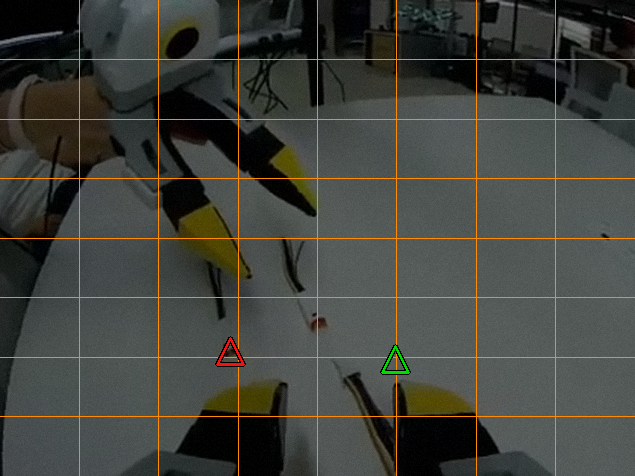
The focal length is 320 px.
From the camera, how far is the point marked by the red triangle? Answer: roughly 18.7 cm
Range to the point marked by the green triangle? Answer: roughly 17.7 cm
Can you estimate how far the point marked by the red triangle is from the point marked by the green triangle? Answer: roughly 10.3 cm
